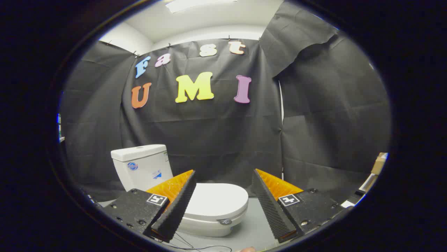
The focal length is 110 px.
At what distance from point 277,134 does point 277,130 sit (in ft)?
0.167

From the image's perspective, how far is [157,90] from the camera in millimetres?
998

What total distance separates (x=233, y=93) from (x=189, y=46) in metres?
0.990

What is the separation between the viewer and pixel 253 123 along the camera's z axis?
3.390 ft

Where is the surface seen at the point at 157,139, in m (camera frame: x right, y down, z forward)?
(-0.742, 0.141, 1.047)

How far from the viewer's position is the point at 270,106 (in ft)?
3.060

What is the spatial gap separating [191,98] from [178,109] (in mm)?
176

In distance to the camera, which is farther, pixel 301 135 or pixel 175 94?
pixel 175 94

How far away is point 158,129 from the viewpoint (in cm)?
103.8

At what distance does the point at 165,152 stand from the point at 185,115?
500 millimetres

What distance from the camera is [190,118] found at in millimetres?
1033

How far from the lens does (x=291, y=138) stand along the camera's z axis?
2.568 feet

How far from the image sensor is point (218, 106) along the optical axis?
3.368 ft

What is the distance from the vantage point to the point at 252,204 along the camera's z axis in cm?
81.6

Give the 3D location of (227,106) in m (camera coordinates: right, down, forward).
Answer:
(0.004, -0.228, 1.030)

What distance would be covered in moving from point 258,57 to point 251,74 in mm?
290

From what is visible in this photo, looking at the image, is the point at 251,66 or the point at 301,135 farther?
the point at 251,66

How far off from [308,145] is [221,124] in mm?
773

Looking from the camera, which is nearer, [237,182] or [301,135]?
[301,135]

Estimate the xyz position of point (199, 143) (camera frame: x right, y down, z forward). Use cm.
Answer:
(-26.7, 17.6, 107.8)

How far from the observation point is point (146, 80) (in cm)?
97.4
